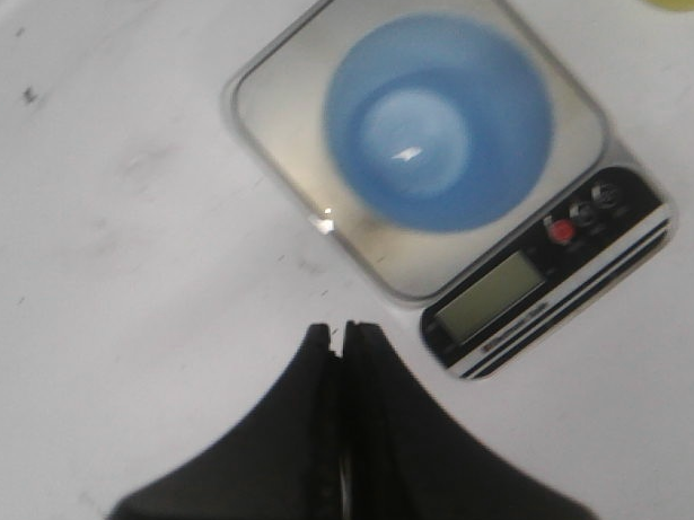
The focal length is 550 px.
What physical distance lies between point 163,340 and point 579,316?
22.5cm

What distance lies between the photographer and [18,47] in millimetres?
297

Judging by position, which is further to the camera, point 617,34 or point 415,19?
point 617,34

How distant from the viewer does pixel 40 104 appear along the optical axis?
29.9 centimetres

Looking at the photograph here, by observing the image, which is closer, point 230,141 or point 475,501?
point 475,501

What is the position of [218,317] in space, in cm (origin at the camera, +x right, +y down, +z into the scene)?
(-7.1, 3.2, 30.6)

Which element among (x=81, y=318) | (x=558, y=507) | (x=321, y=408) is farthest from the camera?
(x=81, y=318)

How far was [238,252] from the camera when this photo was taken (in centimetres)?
30.3

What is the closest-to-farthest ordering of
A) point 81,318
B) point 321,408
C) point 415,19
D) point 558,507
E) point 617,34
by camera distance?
1. point 558,507
2. point 321,408
3. point 415,19
4. point 617,34
5. point 81,318

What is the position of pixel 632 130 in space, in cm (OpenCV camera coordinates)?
(15.0, -6.8, 29.0)

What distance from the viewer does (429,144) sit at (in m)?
0.258

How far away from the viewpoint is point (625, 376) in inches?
11.82

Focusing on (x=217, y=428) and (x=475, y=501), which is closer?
(x=475, y=501)

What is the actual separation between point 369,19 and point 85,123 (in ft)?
0.536

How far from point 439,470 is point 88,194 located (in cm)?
28.6

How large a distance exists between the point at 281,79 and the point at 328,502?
221mm

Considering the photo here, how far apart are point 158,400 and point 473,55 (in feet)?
0.799

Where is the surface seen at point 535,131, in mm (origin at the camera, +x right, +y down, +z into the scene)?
(88, -60, 258)

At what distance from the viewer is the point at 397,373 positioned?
98 mm

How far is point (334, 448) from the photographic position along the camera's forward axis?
0.082 meters

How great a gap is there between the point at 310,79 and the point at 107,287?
160mm

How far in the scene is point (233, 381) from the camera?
30.8 cm

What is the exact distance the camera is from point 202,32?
0.293 m
